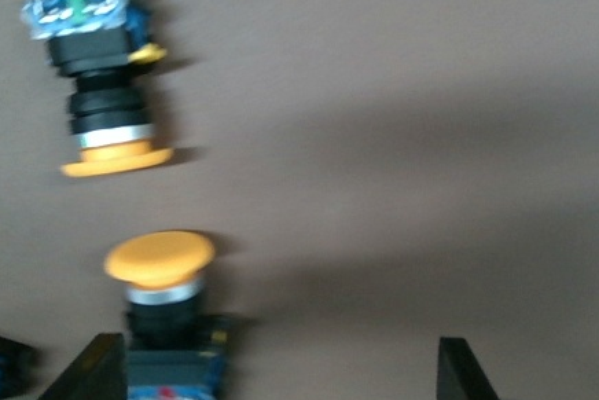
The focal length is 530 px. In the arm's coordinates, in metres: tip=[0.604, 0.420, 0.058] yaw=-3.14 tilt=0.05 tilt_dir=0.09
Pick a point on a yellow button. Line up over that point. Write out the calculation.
Yellow button: pixel (155, 261)
Where the gripper would land: (302, 280)
Error right in the picture ~ -0.054 m
Error up in the picture ~ 0.015 m
Picture right, in the arm's axes = (cos(yaw), sin(yaw)) = (cos(-3.14), sin(-3.14)) = (-1.000, -0.002)
Picture up, in the arm's axes = (-sin(yaw), cos(yaw)) = (0.002, -1.000)
Move = error right * picture right + error up * picture up = -0.054 * (-1.000, -0.002) + 0.015 * (0.002, -1.000) = (0.054, -0.015) m
Target = tip + move = (0.604, 0.420) + (0.054, -0.015) = (0.658, 0.405) m
Distance to move = sqrt(0.054**2 + (-0.015)**2) = 0.056 m
Lined up before moving (within 0.02 m)? 0.056 >= 0.02, so no
